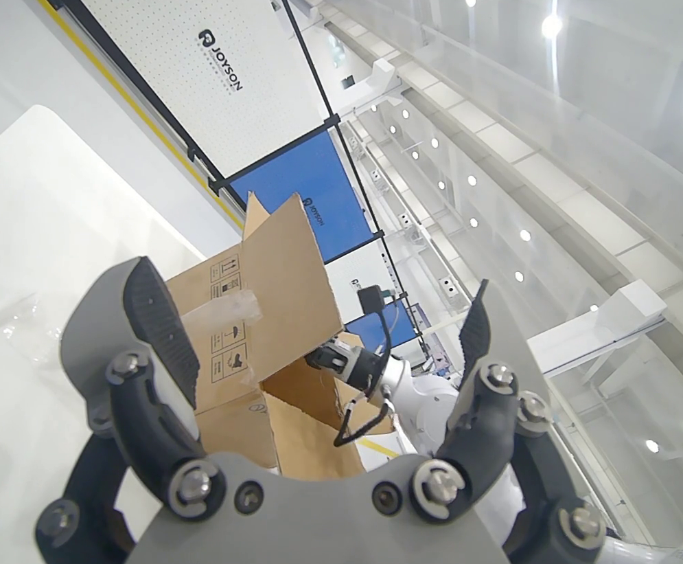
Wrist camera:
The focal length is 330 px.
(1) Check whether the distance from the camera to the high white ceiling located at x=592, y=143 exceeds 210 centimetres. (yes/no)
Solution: Yes.
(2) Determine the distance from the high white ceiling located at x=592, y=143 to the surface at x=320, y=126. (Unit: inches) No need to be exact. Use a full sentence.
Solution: Between the high white ceiling located at x=592, y=143 and the surface at x=320, y=126, the distance is 181 inches.
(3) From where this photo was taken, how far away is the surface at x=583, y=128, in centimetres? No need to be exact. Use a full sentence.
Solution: The surface at x=583, y=128 has a depth from the camera of 484 centimetres.
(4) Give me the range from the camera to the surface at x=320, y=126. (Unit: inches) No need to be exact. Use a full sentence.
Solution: The depth of the surface at x=320, y=126 is 100 inches.
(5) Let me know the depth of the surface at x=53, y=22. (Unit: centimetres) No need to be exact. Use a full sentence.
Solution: Looking through the camera, the surface at x=53, y=22 is about 145 centimetres away.
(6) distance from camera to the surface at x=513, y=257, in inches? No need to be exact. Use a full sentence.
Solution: Relative to the camera, the surface at x=513, y=257 sits at a depth of 269 inches.
